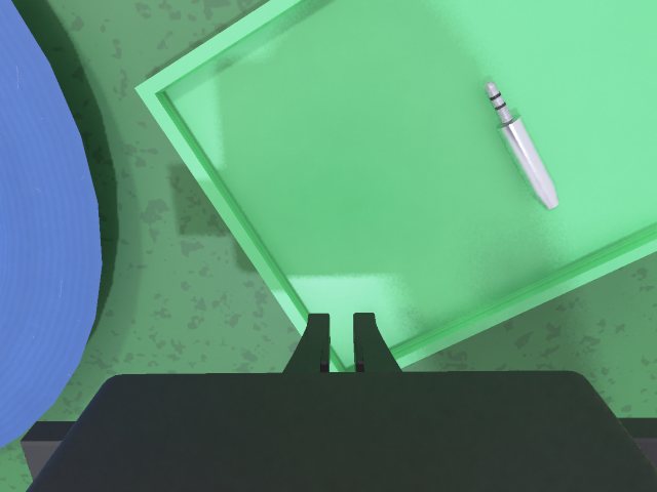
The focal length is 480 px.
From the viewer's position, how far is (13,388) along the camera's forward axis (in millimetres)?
181

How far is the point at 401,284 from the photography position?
178mm

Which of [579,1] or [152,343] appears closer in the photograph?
[579,1]

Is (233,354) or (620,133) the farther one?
(233,354)

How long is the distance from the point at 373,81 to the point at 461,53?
0.028m

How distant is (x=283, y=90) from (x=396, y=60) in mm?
37

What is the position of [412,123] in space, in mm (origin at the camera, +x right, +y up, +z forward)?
(27, 40, 157)

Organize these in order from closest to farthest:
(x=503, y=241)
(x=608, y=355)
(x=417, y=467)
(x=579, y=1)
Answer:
(x=417, y=467) < (x=579, y=1) < (x=503, y=241) < (x=608, y=355)

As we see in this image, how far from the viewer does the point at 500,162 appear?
0.162 m

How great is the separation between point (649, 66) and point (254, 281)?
0.489 ft

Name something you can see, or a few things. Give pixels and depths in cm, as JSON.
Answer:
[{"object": "tray", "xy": [418, 157], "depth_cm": 16.1}, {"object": "plug", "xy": [524, 151], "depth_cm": 15.2}]

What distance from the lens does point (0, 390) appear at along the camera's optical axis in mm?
182

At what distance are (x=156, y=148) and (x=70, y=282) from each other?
0.179 ft

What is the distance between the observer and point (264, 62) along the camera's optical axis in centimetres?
15.1

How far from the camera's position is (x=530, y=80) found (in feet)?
0.500

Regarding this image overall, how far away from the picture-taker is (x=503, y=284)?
177 mm

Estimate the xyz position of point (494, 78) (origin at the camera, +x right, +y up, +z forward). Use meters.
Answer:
(0.052, 0.053, 0.152)

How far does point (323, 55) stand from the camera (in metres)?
0.150
